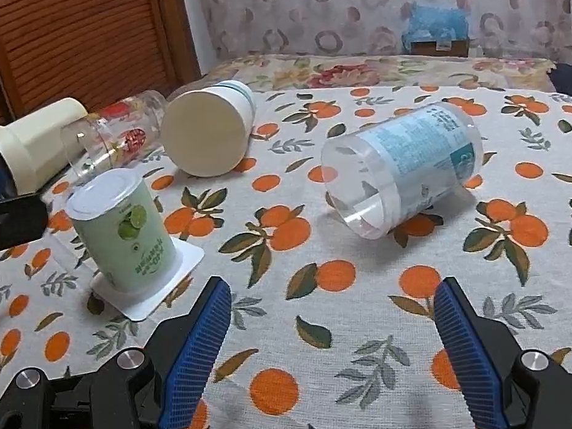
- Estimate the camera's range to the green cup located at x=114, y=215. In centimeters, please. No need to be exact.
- Somewhere near 16 cm.
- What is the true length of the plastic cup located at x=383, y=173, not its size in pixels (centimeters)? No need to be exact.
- close to 10 cm
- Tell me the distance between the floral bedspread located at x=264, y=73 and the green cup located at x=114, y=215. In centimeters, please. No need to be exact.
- Close to 127 cm.
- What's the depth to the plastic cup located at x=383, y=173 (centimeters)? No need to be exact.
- Somewhere near 18 cm.
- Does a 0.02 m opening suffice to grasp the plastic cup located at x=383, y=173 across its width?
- No.
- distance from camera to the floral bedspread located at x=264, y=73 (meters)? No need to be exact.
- The floral bedspread located at x=264, y=73 sits about 1.35 m away.
